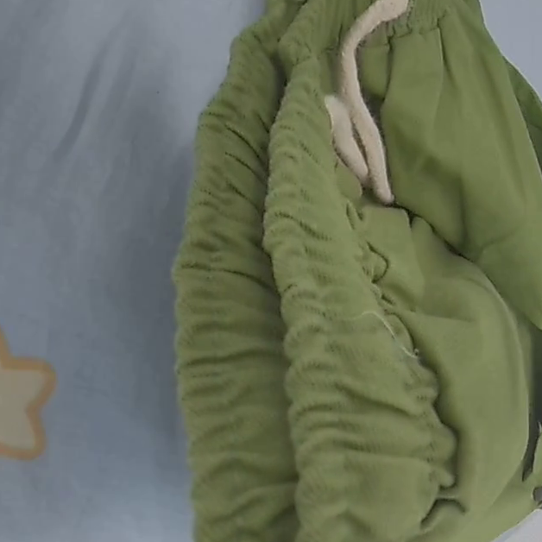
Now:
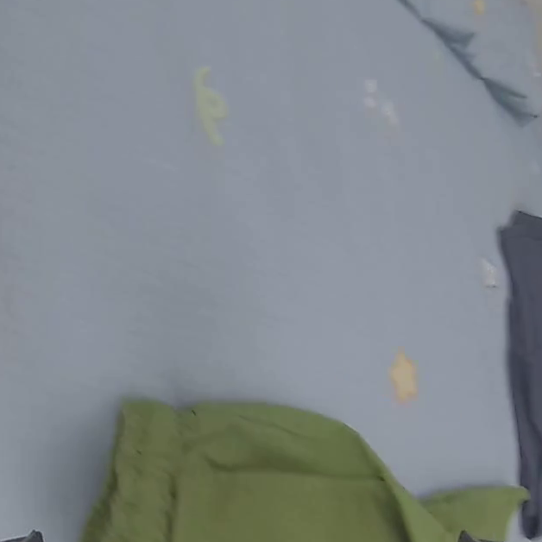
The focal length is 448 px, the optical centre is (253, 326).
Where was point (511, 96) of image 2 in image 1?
out of view
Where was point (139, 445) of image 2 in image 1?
out of view
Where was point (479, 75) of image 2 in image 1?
out of view
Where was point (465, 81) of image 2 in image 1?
out of view
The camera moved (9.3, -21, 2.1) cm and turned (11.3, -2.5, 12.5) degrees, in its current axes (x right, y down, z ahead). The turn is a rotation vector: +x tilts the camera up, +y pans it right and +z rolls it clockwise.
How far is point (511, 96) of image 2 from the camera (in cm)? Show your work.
Match in image 1: out of view, so can't triangulate
Estimated depth: about 62.7 cm
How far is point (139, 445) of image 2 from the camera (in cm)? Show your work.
Match in image 1: out of view, so can't triangulate
Estimated depth: about 16.6 cm
